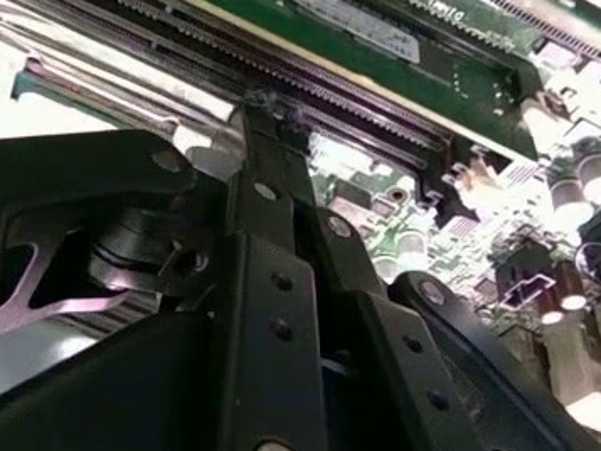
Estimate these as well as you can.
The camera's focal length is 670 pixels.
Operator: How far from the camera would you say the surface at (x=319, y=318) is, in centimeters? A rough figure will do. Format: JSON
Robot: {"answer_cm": 11}
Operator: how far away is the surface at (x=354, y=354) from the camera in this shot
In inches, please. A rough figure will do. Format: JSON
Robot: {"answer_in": 4}
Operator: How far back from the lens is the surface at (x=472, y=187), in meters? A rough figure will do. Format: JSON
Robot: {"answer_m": 0.15}
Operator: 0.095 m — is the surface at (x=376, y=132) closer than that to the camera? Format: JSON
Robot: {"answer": false}
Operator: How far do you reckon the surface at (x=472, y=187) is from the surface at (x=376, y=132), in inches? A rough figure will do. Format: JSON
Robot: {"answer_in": 1}
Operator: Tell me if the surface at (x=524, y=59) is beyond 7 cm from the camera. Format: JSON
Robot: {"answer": true}
